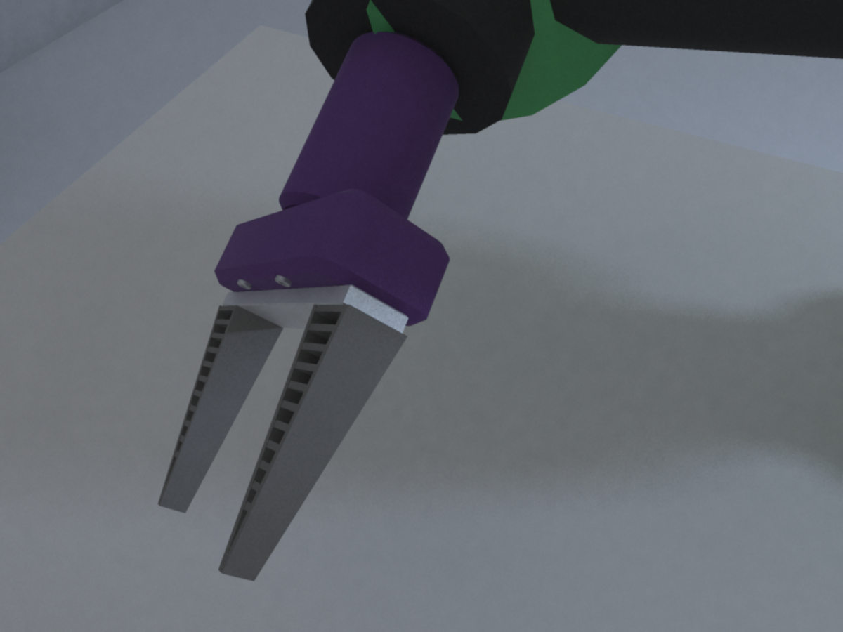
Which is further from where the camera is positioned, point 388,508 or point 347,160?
point 388,508

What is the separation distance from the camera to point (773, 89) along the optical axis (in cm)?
172.2

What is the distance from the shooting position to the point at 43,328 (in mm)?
404

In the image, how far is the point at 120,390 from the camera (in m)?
0.38

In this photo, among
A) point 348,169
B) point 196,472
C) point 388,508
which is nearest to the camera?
point 348,169

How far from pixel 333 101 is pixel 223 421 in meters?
0.12

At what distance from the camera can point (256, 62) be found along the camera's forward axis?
1.909 ft

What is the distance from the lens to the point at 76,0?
6.423ft

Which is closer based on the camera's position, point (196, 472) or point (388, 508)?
point (196, 472)

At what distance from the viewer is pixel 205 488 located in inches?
13.31

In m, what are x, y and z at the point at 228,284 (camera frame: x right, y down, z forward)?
(-0.071, -0.012, 0.236)

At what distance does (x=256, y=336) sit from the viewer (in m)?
0.24

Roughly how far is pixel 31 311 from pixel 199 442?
0.26 meters

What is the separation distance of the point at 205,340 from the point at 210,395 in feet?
0.58

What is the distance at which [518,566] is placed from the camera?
311mm

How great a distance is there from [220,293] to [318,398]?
0.28m

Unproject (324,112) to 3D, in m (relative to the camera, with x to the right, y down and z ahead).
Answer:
(-0.033, -0.069, 0.216)

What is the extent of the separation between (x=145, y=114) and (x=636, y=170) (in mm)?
1585

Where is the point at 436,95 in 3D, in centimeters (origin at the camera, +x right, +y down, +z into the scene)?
(0.5, -7.6, 21.9)

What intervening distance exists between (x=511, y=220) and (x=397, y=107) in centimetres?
25.4

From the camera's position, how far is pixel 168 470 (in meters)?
0.23

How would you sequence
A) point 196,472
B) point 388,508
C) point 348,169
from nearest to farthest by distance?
point 348,169 < point 196,472 < point 388,508
